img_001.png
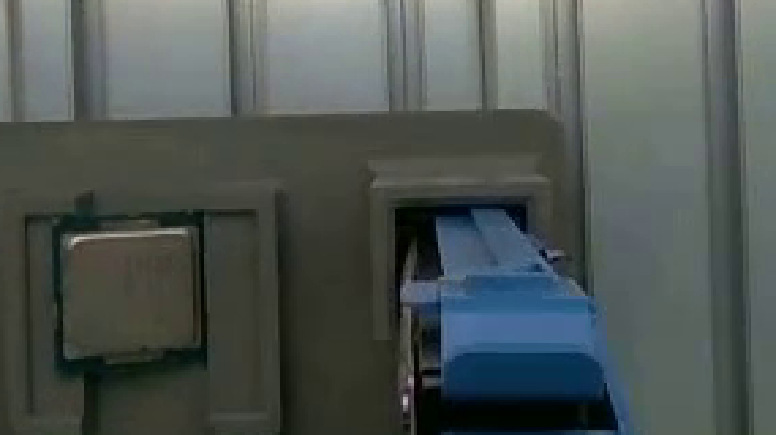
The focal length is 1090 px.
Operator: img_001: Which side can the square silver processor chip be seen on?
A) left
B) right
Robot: A) left
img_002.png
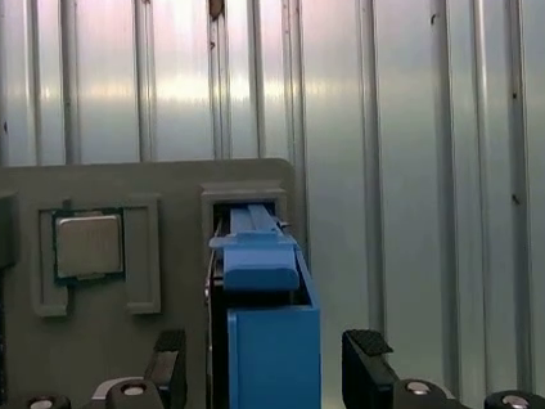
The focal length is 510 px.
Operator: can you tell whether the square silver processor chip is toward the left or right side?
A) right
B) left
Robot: B) left
